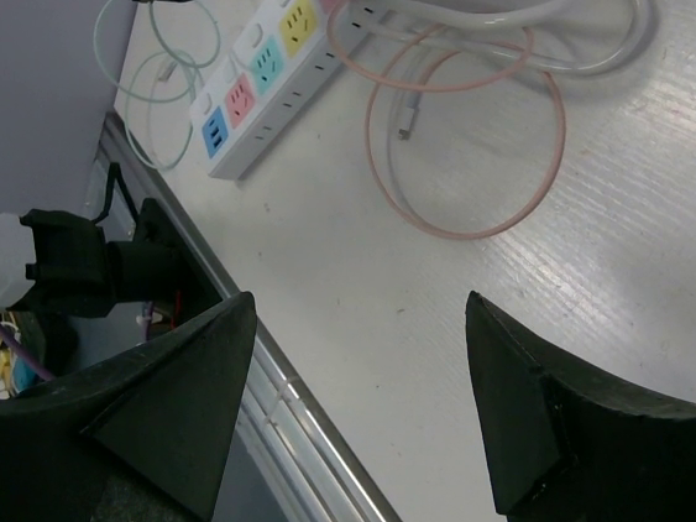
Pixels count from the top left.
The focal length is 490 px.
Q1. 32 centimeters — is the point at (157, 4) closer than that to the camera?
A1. No.

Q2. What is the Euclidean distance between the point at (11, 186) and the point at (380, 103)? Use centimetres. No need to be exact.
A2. 58 centimeters.

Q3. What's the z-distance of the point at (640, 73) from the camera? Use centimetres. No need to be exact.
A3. 21 centimeters.

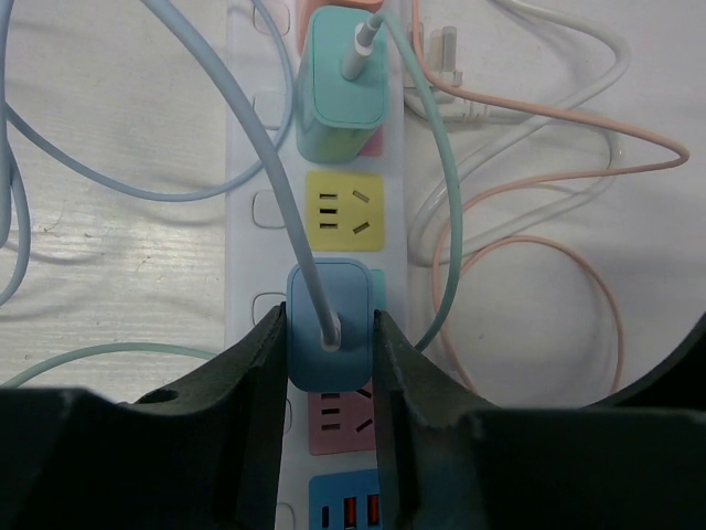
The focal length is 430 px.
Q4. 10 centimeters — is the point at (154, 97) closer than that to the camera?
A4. No.

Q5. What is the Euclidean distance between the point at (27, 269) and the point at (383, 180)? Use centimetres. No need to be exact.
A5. 16 centimeters.

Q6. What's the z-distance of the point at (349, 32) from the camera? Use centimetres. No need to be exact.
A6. 15 centimeters.

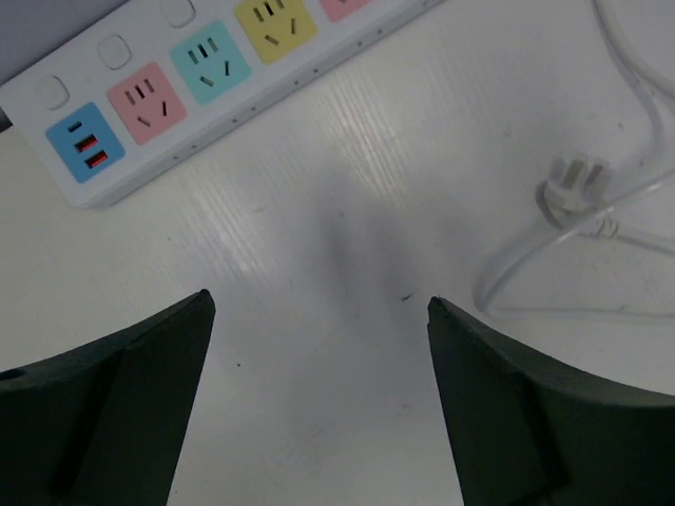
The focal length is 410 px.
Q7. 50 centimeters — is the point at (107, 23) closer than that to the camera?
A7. Yes.

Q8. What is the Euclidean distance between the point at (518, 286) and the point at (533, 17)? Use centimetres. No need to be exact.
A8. 17 centimeters.

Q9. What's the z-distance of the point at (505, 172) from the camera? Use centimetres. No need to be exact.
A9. 26 centimeters.

